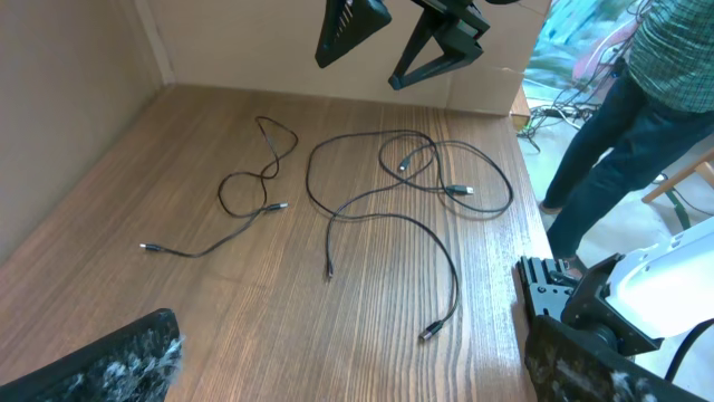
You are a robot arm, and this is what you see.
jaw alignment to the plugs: right by 9.1 cm, then down by 27.5 cm
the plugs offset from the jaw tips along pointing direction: 26.7 cm
